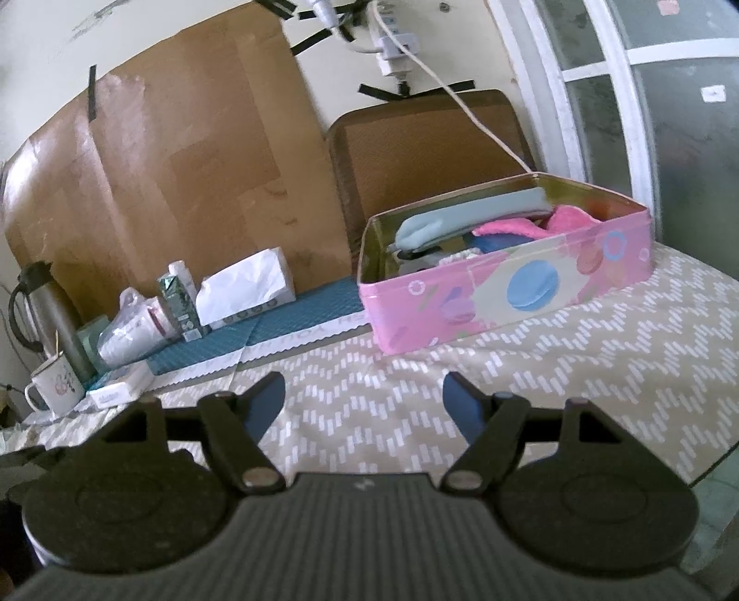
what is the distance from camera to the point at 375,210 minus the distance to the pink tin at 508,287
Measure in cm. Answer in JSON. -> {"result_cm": 30.0}
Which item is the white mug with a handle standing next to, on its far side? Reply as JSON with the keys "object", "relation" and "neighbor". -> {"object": "white mug", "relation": "next to", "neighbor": "dark metallic jug"}
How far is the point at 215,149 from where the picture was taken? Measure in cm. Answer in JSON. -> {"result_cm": 50.6}
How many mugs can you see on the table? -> One mug
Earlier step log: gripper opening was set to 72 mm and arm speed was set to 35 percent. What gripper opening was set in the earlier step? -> The gripper opening was set to 72 mm.
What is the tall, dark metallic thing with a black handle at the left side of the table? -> A jug or thermos flask
